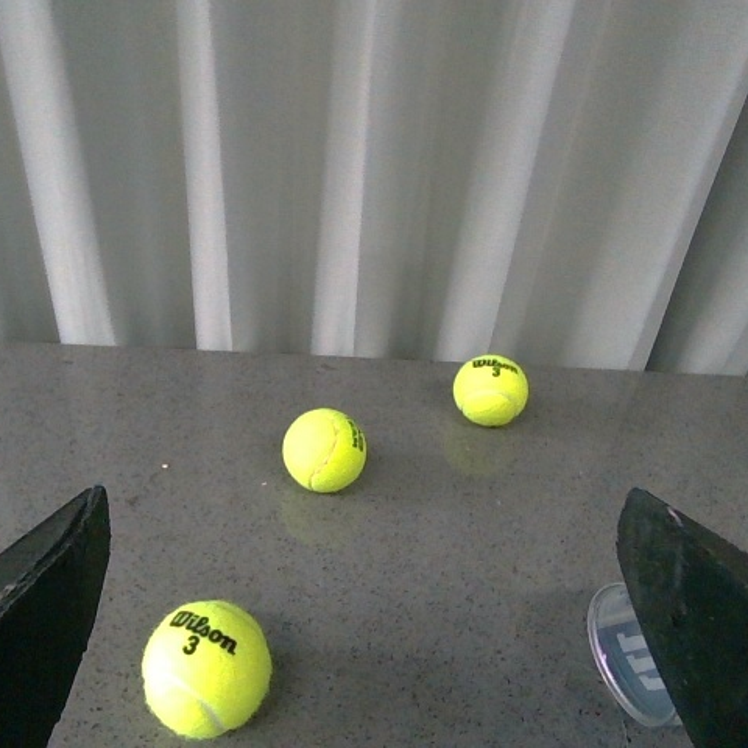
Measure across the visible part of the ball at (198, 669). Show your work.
True size: about 6.6 cm
Endpoints: (144, 678), (270, 659)
Size in the image = sqrt((270 - 144)^2 + (678 - 659)^2) = 127 px
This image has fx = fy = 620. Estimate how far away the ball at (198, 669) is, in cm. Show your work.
Depth = focal length * true size / size in the image = 620 * 6.6 / 127 = 32.2 cm
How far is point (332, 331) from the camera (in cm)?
70.2
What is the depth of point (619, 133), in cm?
58.9
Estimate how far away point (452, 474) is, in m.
0.542
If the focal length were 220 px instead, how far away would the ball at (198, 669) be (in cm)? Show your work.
Depth = focal length * true size / size in the image = 220 * 6.6 / 127 = 11.4 cm
